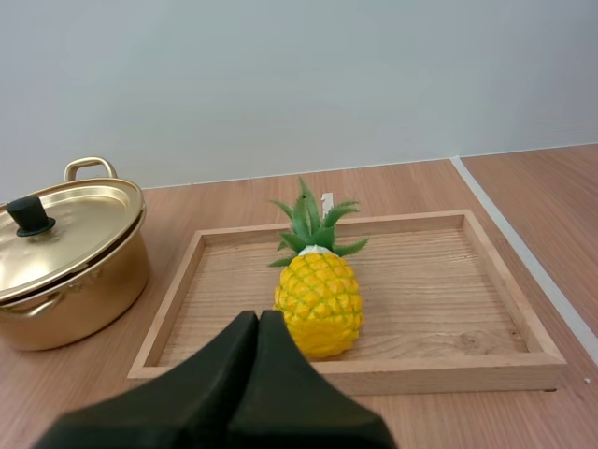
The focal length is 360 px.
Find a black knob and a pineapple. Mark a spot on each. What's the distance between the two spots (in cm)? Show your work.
Black knob: pixel (28, 212), depth ≈ 27.8 cm
Pineapple: pixel (316, 294), depth ≈ 21.2 cm
Difference in the image plane ≈ 22.6 cm
Depth difference = 27.8 - 21.2 = 6.6 cm
Distance = √(difference in the image plane² + depth difference²) = √(22.6² + 6.6²) = 23.5 cm
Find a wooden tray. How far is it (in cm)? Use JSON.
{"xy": [451, 325], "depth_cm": 24.8}
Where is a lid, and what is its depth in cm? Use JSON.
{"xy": [52, 234], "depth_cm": 28.3}
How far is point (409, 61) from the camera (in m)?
0.394
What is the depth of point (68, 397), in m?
0.249
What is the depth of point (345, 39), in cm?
38.2
